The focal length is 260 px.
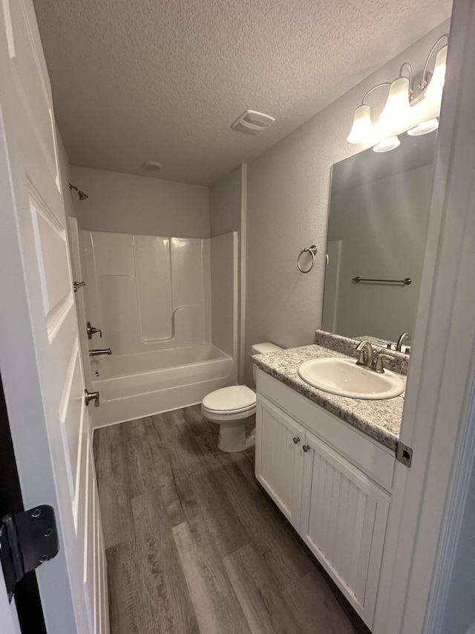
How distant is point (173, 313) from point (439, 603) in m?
3.01

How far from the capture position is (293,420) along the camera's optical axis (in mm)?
1264

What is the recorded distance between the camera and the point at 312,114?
5.56ft

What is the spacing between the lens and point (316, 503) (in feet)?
3.81

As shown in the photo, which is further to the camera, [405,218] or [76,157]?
[76,157]

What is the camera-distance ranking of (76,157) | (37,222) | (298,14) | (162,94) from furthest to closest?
(76,157)
(162,94)
(298,14)
(37,222)

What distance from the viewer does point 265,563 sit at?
127cm

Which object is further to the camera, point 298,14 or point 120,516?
point 120,516

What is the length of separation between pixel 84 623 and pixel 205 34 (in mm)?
1945

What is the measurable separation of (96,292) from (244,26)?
250 centimetres

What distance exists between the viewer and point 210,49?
1.21 m

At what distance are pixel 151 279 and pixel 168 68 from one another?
205cm

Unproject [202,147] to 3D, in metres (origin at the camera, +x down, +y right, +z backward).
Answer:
(-1.39, -0.29, -2.15)

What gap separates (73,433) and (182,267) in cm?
275

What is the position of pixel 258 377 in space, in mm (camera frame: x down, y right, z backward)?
(356, 124, -1528)

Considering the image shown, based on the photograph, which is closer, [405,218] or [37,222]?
[37,222]

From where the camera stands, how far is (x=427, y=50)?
114cm

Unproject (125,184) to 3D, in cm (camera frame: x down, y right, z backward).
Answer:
(-140, -119, -277)

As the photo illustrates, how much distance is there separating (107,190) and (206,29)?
2.01 metres

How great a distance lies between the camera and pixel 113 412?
2387 mm

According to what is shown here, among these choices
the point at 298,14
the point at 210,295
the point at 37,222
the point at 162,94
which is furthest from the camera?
the point at 210,295

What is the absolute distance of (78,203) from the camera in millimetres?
2629

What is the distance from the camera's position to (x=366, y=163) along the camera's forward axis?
4.75ft
